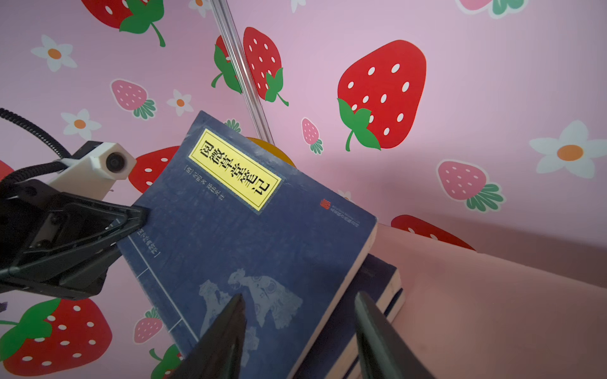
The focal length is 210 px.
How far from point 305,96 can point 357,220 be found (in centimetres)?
45.3

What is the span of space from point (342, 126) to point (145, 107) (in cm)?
49.5

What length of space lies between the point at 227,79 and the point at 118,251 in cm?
59.3

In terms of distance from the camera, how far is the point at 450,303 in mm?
140

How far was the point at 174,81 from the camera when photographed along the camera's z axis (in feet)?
1.871

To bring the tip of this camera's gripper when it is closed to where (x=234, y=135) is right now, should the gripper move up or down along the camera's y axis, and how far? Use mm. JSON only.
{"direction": "up", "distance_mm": 92}

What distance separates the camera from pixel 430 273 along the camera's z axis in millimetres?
164

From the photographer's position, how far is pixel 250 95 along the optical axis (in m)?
0.678

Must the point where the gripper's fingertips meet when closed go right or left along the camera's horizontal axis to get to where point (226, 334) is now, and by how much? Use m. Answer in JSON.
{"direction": "left", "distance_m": 0.024}

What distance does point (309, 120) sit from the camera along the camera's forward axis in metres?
0.555

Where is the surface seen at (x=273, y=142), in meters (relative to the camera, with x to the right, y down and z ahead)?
(-0.091, -0.137, 0.736)

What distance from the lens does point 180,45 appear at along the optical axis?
0.572 m

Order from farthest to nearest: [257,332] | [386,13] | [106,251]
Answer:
1. [386,13]
2. [106,251]
3. [257,332]

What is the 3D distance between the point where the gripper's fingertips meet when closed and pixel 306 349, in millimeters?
41

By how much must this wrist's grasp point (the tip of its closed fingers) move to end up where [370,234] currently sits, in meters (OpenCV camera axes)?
(0.044, -0.022, 0.037)

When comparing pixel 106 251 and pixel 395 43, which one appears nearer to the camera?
pixel 106 251

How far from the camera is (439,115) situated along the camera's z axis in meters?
0.327

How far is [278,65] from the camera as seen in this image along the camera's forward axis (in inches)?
21.91

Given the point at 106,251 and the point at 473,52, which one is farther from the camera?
the point at 473,52

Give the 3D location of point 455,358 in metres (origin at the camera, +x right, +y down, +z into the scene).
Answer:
(0.085, 0.089, 0.115)

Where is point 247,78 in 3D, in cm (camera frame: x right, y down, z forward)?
(-16.3, -31.1, 66.3)

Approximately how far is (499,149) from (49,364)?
0.955m

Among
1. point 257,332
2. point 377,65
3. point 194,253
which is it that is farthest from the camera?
point 377,65

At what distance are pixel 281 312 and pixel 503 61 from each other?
350 millimetres

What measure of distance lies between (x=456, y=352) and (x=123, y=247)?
0.238 metres

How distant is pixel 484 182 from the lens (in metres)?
0.319

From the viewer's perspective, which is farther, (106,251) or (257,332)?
(106,251)
